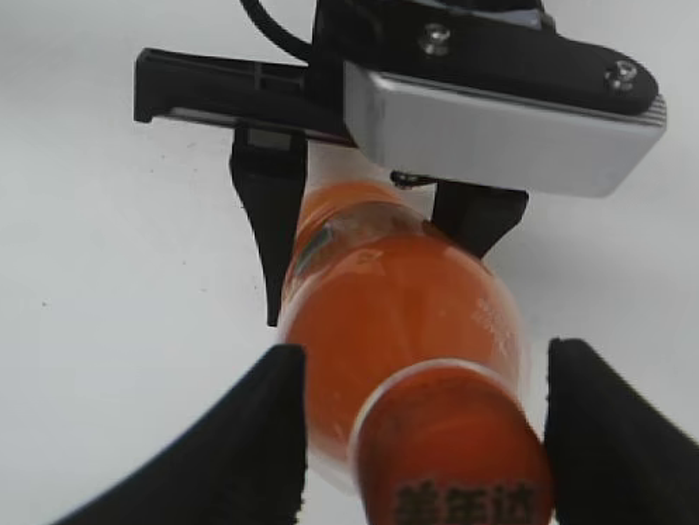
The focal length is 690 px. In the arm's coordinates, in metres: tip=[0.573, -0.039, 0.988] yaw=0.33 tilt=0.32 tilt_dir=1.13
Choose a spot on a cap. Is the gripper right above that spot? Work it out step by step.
Cap: at (452, 496)
Going straight down, the gripper lands at: (431, 396)
Offset right in the image ≈ -0.001 m
Offset up in the image ≈ -0.007 m
Image right, in the arm's axes = (cos(yaw), sin(yaw)) = (cos(0.33), sin(0.33)) = (0.946, 0.324)
Image up, in the arm's axes = (-sin(yaw), cos(yaw)) = (-0.324, 0.946)
Move = offset right × image right + offset up × image up = -0.001 × (0.946, 0.324) + (-0.007) × (-0.324, 0.946) = (0.001, -0.007) m
Target = tip + move = (0.573, -0.039) + (0.001, -0.007) = (0.574, -0.046) m
Length of the move = √(0.001² + (-0.007)²) = 0.007 m
Lined up (within 0.02 m)? 0.007 < 0.02, so yes
